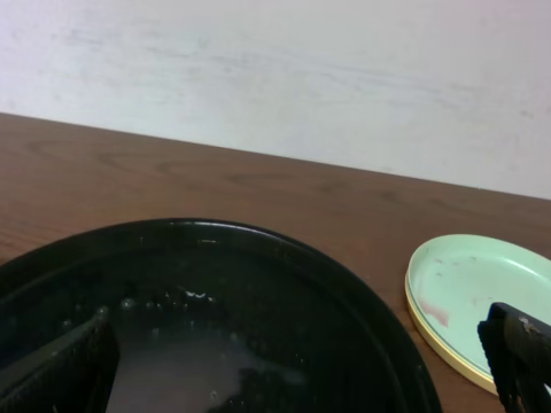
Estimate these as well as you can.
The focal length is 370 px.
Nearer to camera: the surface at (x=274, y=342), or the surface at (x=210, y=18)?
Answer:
The surface at (x=274, y=342)
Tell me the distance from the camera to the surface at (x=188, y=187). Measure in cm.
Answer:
50.1 cm
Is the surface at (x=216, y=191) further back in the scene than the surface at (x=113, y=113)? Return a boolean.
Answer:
False
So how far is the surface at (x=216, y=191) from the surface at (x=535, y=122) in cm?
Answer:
47.9 cm
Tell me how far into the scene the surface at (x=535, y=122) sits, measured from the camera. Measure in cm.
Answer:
53.6 cm
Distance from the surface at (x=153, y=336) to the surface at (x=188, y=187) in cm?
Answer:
24.9 cm
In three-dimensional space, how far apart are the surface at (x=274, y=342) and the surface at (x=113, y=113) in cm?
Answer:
50.7 cm
